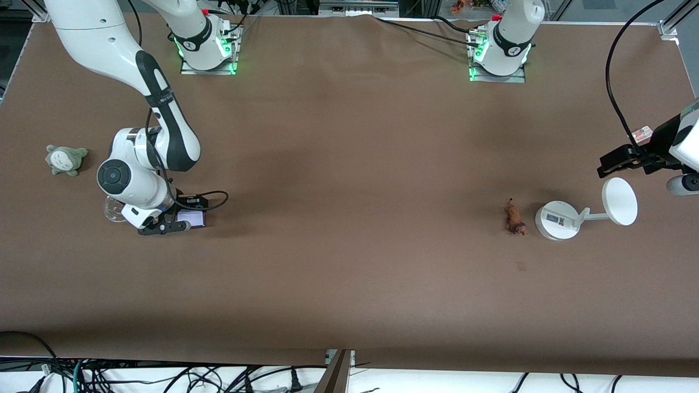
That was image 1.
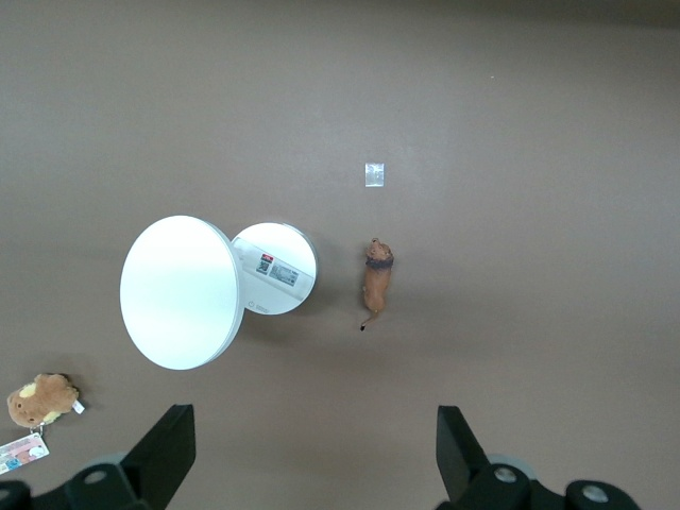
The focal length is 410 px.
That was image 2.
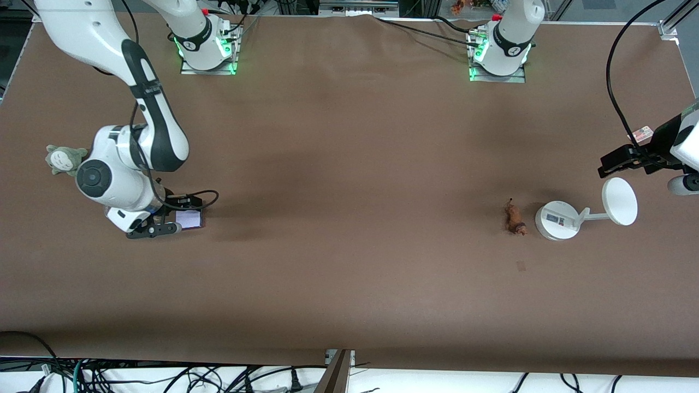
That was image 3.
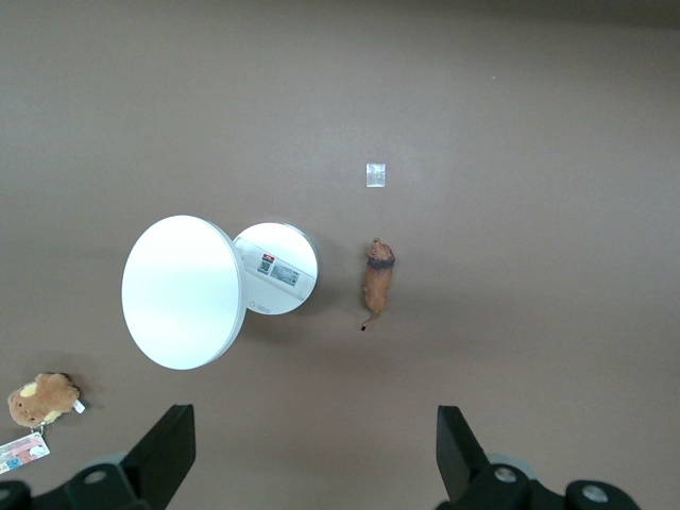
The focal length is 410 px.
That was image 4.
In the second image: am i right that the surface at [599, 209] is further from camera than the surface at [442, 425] yes
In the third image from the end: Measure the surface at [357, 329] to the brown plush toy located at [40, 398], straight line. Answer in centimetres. 43.2 cm
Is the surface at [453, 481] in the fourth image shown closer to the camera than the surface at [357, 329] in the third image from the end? yes
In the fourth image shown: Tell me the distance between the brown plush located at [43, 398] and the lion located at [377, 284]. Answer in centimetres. 47.1 cm
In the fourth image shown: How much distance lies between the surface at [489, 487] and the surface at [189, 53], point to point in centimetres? 57.6 cm
